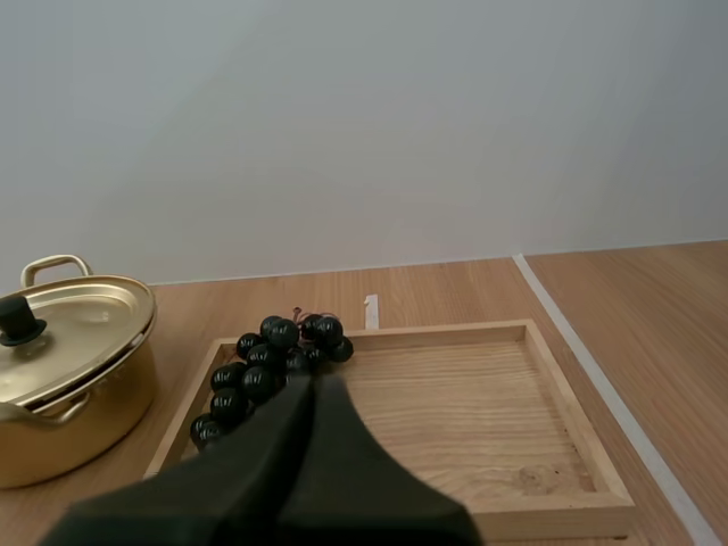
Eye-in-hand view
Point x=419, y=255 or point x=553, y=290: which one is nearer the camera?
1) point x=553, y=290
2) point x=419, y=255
1
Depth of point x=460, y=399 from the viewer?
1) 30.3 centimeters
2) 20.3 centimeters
1
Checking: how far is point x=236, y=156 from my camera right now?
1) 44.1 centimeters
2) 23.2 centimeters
1
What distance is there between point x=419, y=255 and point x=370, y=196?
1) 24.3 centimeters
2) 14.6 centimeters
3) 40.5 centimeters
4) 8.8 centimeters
4
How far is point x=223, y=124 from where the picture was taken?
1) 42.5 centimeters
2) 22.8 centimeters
1
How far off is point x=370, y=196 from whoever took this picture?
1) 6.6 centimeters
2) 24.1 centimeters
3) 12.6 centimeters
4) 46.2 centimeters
4
